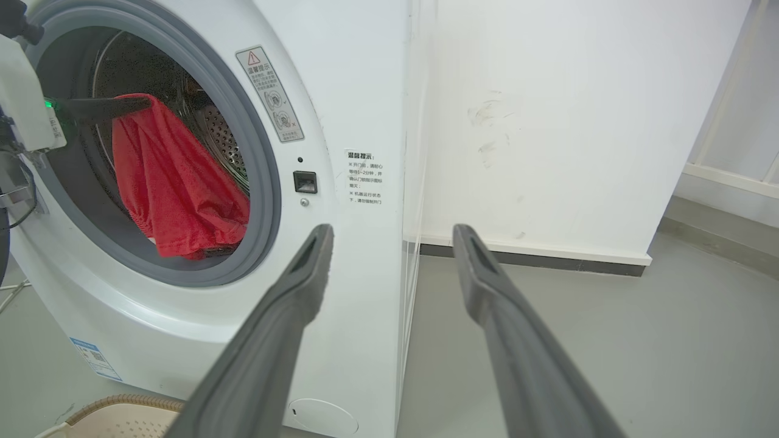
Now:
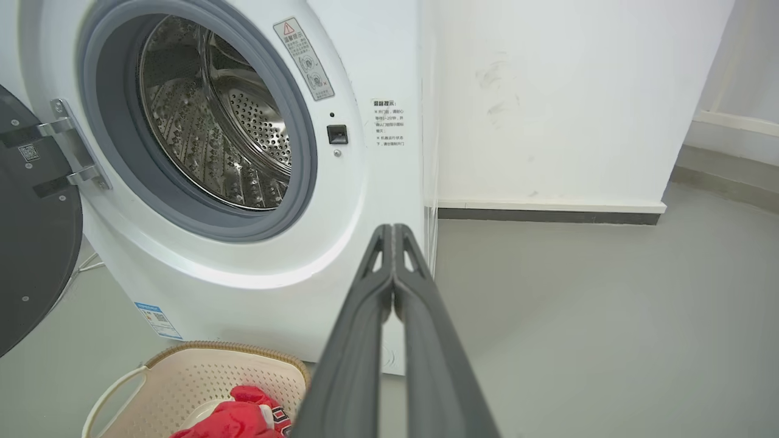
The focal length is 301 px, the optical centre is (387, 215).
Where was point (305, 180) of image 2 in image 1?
[265, 226]
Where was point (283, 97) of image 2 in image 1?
[243, 133]
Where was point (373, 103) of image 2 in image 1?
[348, 155]
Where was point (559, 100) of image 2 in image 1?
[550, 145]
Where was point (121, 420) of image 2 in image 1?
out of view
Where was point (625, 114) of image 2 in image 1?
[616, 164]
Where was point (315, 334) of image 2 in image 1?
hidden
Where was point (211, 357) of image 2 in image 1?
[146, 414]
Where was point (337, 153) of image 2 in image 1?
[304, 202]
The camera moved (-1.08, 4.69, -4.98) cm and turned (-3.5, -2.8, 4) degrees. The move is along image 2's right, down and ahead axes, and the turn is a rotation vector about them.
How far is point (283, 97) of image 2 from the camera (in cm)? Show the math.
Same point in image 1: (243, 133)
Lens distortion: small
With the camera's turn undone = (243, 133) rotated by (3.5, 2.8, -4) degrees = (252, 125)
Parallax in x = 252 - 283 = -31 px
Pixels from centre = 252 - 387 = -135 px
Depth = (focal length × move right - pixels from centre × move ahead) / parallax = (301 × (-1.08) - (-135) × (-4.98)) / (-31) = (-325.08 - 672.3) / (-31) = -997.38 / (-31) = 32.2 cm
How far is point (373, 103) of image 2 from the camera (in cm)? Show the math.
Same point in image 1: (348, 155)
Lens distortion: small
With the camera's turn undone = (348, 155) rotated by (3.5, 2.8, -4) degrees = (358, 138)
Parallax in y = 138 - 103 = 35 px
Pixels from centre = 138 - 215 = -77 px
Depth = (focal length × move down - pixels from centre × move ahead) / parallax = (301 × 4.69 - (-77) × (-4.98)) / 35 = (1411.69 - 383.46) / 35 = 1028.23 / 35 = 29.4 cm
